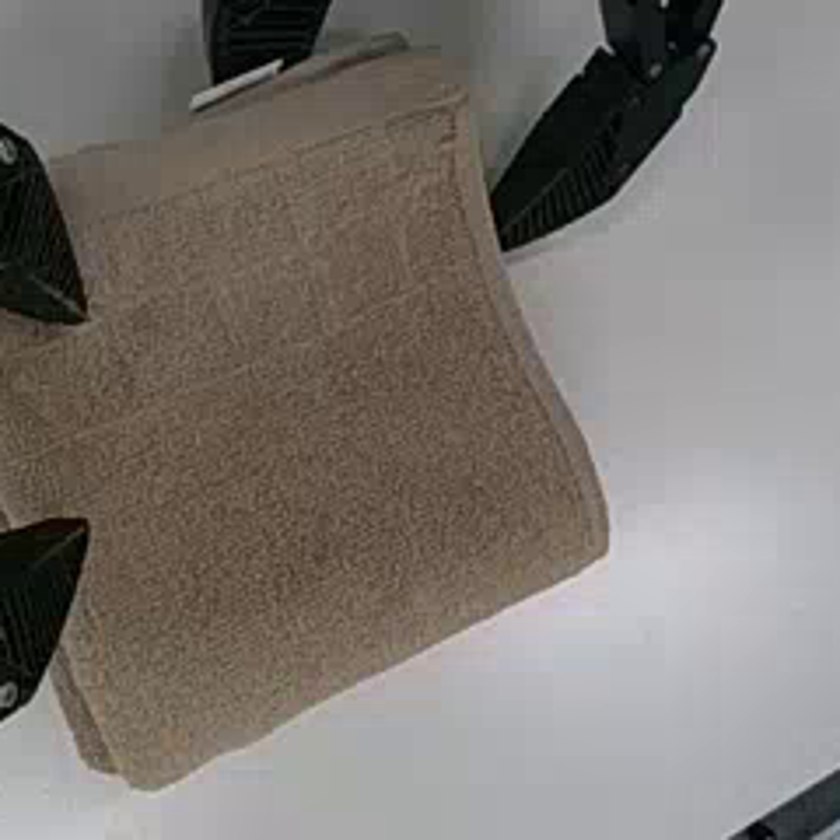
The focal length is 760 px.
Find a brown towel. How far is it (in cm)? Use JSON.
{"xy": [295, 421], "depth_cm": 23.1}
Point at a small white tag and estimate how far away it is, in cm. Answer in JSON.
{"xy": [264, 75], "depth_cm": 20.8}
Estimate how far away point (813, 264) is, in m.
0.343
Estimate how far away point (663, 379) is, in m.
0.327
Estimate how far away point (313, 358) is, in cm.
23.1
